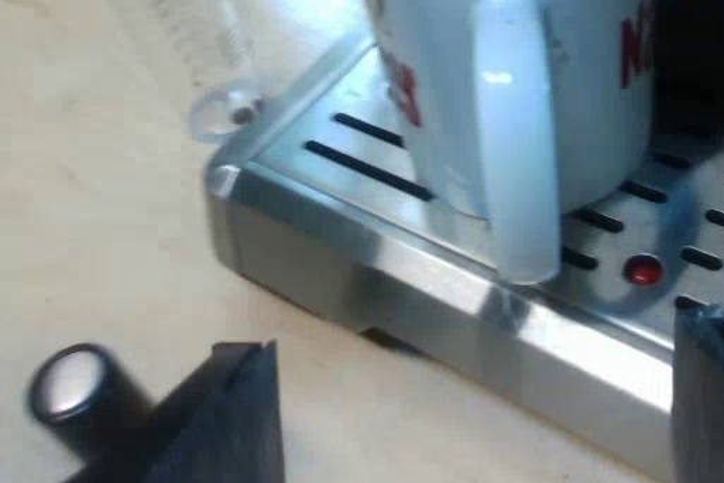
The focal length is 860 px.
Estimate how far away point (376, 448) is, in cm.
27.8
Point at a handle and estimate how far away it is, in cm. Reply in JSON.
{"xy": [515, 122], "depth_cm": 18.1}
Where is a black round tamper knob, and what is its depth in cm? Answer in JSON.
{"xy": [82, 397], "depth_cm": 22.7}
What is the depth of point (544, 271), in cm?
20.7
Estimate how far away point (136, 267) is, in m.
0.349
